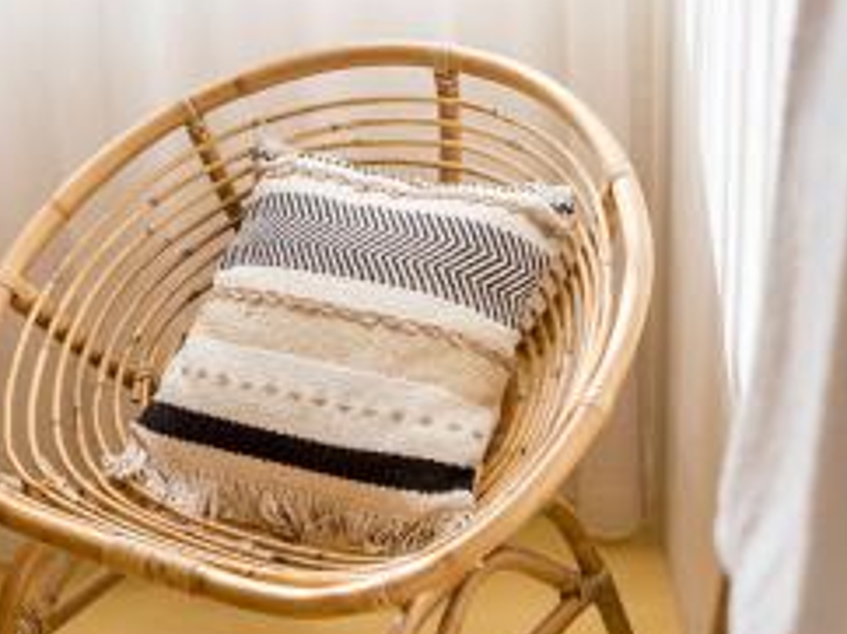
| the chevron pattern pillow @ (351,355) width estimate | 0.47 metres |
| camera range to the chevron pattern pillow @ (351,355) | 2.63 metres |
| depth reading for the fringe trim on pillow @ (278,509) | 2.62 metres |
